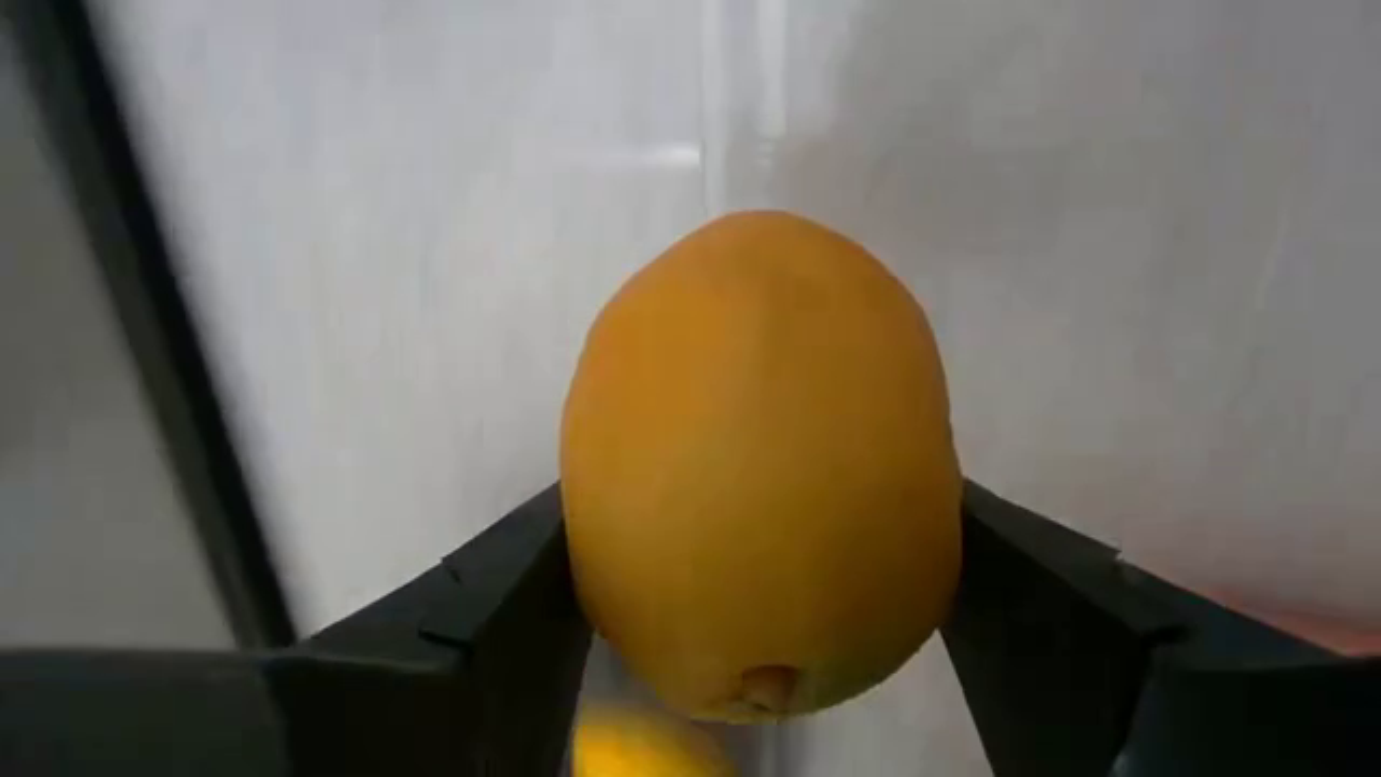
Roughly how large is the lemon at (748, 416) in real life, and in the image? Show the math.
True size ≈ 6.7 cm
Edges: (716, 220), (798, 716)
Size in pixels = √((798 - 716)² + (716 - 220)²) = 503 px
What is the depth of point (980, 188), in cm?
20.0
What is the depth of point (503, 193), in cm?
23.5
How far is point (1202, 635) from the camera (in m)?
0.06
